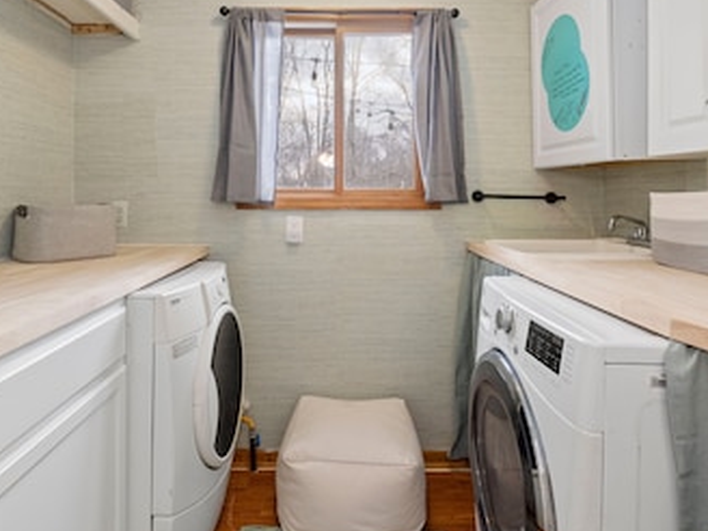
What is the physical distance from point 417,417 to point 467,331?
477 millimetres

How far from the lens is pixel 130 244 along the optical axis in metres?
2.25

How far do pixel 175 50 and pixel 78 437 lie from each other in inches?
66.0

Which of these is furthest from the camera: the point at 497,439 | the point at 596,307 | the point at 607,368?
the point at 497,439

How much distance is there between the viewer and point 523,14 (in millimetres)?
2075

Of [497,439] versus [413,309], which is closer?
[497,439]

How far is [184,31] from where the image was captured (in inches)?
82.4

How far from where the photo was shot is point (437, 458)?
2.35 meters

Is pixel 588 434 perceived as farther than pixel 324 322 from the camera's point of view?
No

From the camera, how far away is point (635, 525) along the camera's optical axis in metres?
0.91

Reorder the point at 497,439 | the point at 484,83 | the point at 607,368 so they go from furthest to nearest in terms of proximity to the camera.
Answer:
the point at 484,83 → the point at 497,439 → the point at 607,368

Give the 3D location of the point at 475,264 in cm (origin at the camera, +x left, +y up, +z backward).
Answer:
(-54, 3, -211)

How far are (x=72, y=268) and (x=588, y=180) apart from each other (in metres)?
2.18

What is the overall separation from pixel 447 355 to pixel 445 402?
216 mm

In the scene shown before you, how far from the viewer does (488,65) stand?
212 cm

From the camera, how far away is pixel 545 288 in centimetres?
136

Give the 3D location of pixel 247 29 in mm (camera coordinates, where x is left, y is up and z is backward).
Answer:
(483, 1091, -2035)

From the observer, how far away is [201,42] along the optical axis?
2106 millimetres

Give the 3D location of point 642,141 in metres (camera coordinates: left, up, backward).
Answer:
(-0.98, 0.43, -1.54)

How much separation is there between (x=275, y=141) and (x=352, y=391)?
1.20 meters

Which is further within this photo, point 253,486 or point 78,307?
point 253,486

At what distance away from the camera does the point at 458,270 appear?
2259 millimetres

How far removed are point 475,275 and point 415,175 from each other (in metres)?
0.55
